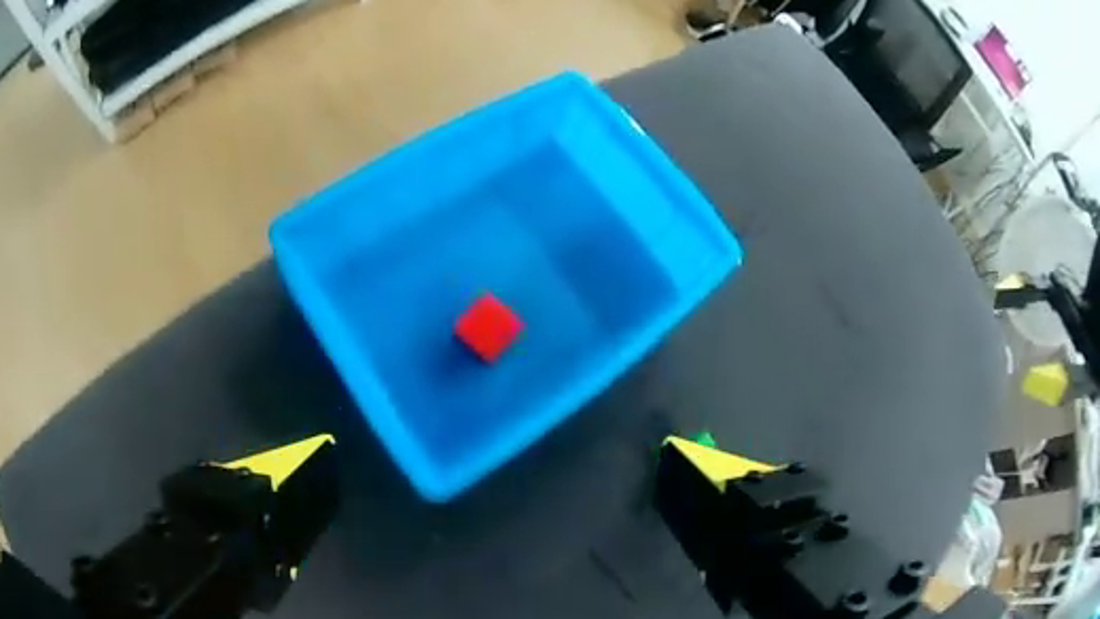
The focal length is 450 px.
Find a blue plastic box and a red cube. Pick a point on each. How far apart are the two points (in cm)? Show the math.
Blue plastic box: at (541, 202), depth ~ 31.6 cm
Red cube: at (488, 325), depth ~ 25.0 cm
Offset in the image plane ~ 8.9 cm
Depth offset = 31.6 - 25.0 = 6.6 cm
Total distance = sqrt(offset in the image plane**2 + depth offset**2) = sqrt(8.9**2 + 6.6**2) = 11.1 cm
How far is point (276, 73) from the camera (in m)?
1.227
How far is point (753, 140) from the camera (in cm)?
37.4
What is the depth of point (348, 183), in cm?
22.6
